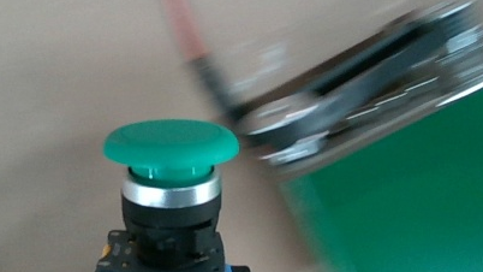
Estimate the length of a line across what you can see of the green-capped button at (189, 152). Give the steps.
True size: about 3.8 cm
Edges: (103, 152), (237, 152)
Apparent size = 237 - 103 = 134 px
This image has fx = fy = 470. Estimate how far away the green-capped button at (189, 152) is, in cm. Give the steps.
Depth = focal length * true size / apparent size = 470 * 3.8 / 134 = 13.3 cm
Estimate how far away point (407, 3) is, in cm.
25.5
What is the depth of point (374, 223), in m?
0.21
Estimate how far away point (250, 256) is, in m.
0.29
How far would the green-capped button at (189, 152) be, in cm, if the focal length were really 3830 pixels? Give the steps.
Depth = focal length * true size / apparent size = 3830 * 3.8 / 134 = 108.6 cm
